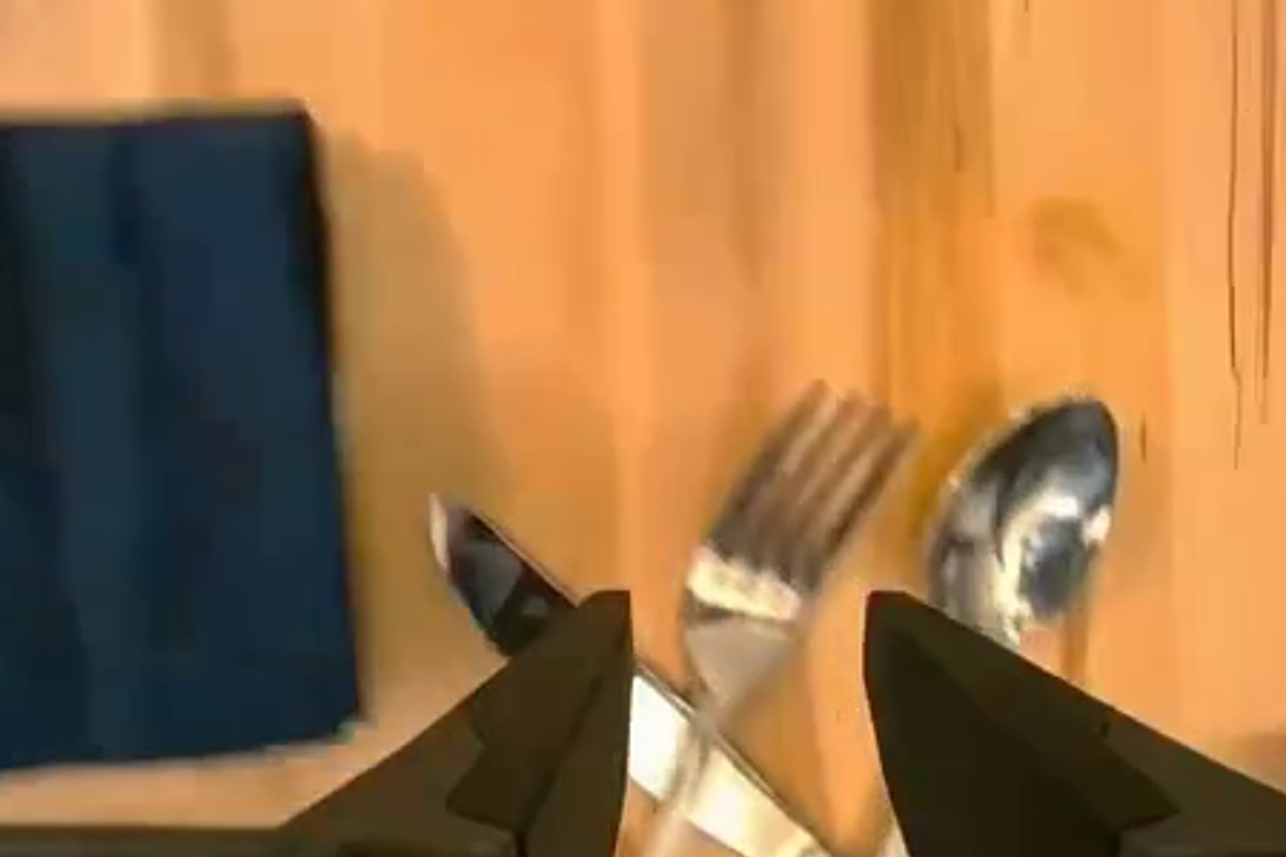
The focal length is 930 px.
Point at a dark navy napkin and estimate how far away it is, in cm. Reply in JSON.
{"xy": [44, 574], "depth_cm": 17.1}
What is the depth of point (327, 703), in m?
0.182
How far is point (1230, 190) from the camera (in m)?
0.224
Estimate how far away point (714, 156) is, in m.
0.198
